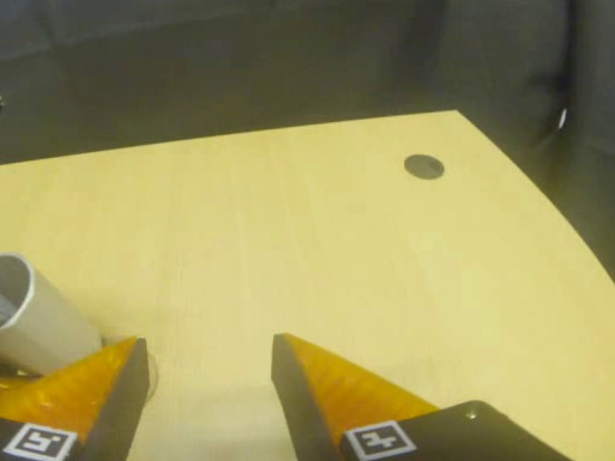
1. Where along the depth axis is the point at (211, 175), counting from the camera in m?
0.486 m from the camera.
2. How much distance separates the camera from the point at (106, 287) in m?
0.336 m from the camera.
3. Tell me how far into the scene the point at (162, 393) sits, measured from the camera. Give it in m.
About 0.260 m from the camera.
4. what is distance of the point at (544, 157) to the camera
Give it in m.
Somewhere near 0.685 m.
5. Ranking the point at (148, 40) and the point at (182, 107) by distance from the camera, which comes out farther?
The point at (182, 107) is the more distant one.
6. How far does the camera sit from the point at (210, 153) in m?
Around 0.522 m.
